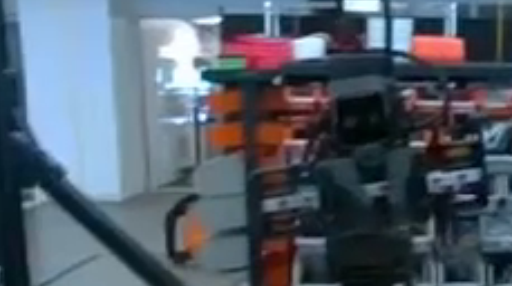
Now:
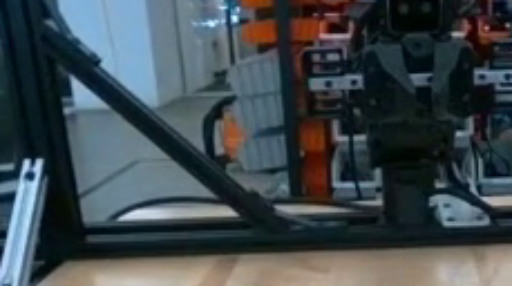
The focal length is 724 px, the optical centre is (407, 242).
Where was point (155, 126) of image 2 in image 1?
[114, 236]
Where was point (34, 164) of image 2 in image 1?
out of view
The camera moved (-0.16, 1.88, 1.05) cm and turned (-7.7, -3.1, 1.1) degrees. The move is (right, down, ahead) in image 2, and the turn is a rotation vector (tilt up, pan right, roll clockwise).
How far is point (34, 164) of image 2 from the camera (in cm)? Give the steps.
Match in image 1: out of view, so can't triangulate
Estimated depth ≈ 69.8 cm
